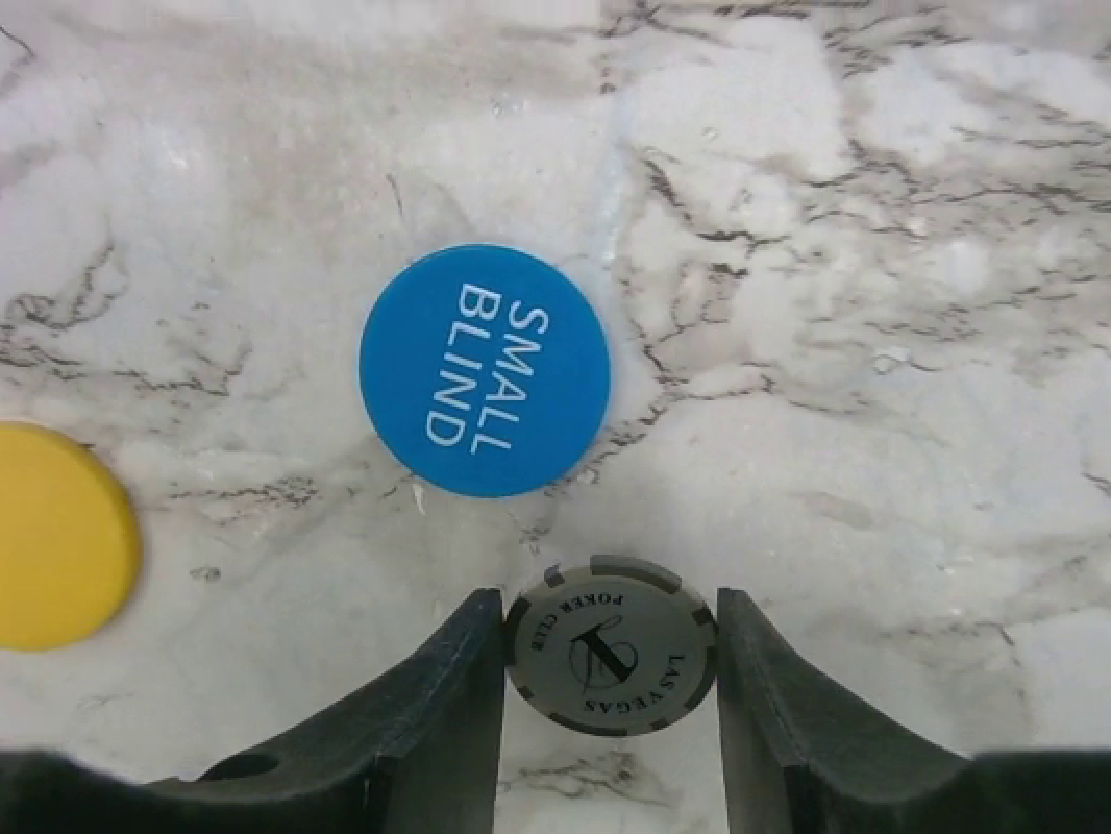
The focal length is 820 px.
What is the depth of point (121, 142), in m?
0.156
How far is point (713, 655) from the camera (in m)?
0.143
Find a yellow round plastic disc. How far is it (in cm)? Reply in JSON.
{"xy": [40, 536], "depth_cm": 17.1}
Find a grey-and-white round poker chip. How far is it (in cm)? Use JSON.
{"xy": [609, 647], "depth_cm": 14.0}
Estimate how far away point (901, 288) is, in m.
0.164
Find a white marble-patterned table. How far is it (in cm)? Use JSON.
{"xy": [916, 251], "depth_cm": 16.2}
